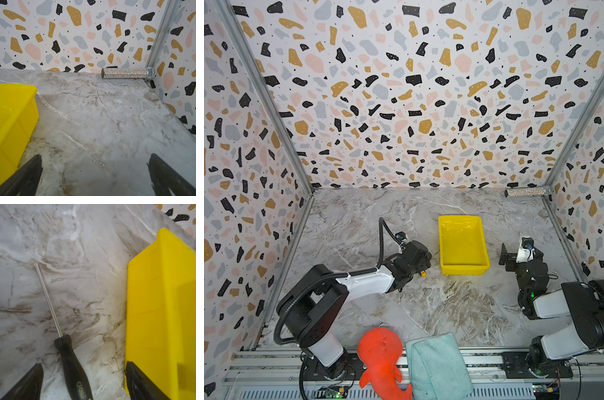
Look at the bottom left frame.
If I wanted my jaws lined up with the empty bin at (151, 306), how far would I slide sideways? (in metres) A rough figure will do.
Right: 0.09 m
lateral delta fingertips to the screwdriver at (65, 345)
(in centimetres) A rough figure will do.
Left: 2 cm
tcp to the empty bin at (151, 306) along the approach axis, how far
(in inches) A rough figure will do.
3 in
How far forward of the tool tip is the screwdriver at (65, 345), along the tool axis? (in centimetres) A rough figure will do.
3 cm
